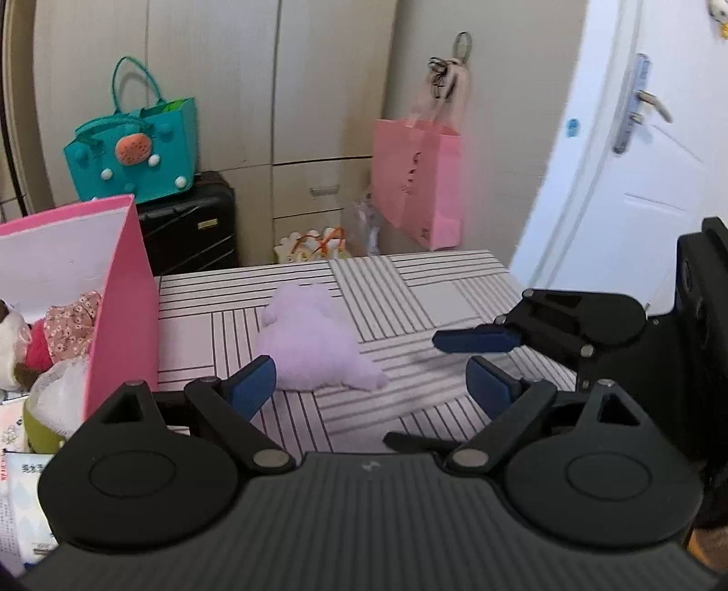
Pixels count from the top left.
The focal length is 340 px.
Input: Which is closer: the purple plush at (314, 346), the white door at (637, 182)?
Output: The purple plush.
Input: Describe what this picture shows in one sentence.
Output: A black gripper reaches over a table in an indoor room, with a second black robotic device at the right, an open box of assorted items at the left, and cabinets, bags and a door in the background.
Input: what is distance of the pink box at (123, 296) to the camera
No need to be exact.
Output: 17 cm.
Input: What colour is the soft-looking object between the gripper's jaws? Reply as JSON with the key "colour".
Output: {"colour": "lavender"}
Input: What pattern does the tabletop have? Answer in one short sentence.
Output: The tabletop has dark stripes running in different directions.
